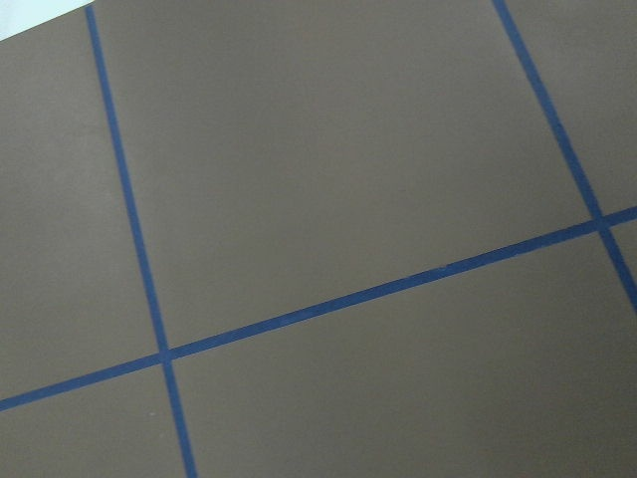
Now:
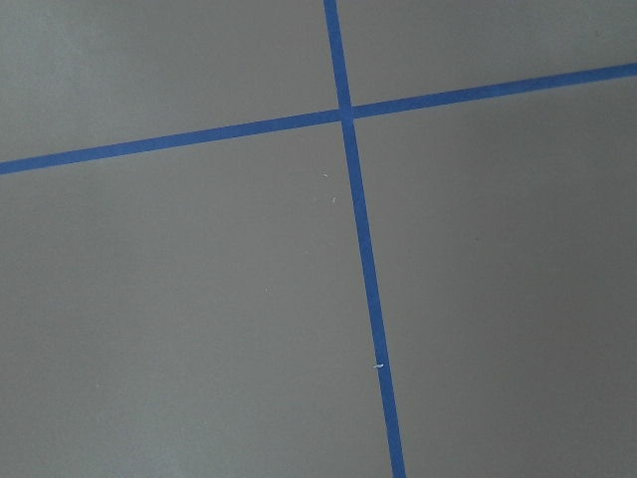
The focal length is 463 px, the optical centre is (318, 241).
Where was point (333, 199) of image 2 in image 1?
[161, 435]
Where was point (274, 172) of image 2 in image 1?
[111, 416]
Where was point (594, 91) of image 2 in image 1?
[370, 307]
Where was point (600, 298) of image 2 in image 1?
out of view
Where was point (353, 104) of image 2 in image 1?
[170, 347]
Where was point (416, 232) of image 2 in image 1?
[232, 459]
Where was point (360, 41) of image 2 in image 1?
[171, 292]
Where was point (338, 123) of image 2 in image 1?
[159, 366]
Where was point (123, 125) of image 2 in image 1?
out of view
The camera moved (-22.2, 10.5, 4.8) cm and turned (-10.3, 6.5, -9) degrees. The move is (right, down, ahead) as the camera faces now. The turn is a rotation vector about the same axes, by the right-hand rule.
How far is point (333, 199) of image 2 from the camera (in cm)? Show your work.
Same point in image 1: (161, 435)
Lens distortion: small
Without the rotation = (161, 435) rotated by (10.3, -6.5, 9) degrees = (88, 320)
Disparity in x = 88 - 333 = -245 px
Pixels from centre = 88 - 318 = -230 px
Depth = (focal length × move right - pixels from centre × move ahead) / disparity = (463 × (-22.2) - (-230) × 4.8) / (-245) = (-10278.6 - (-1104)) / (-245) = -9174.6 / (-245) = 37.4 cm
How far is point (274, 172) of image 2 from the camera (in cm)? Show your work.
Same point in image 1: (111, 416)
Lens distortion: small
Without the rotation = (111, 416) rotated by (10.3, -6.5, 9) degrees = (36, 295)
Disparity in x = 36 - 274 = -238 px
Pixels from centre = 36 - 318 = -282 px
Depth = (focal length × move right - pixels from centre × move ahead) / disparity = (463 × (-22.2) - (-282) × 4.8) / (-238) = (-10278.6 - (-1353.6)) / (-238) = -8925 / (-238) = 37.5 cm
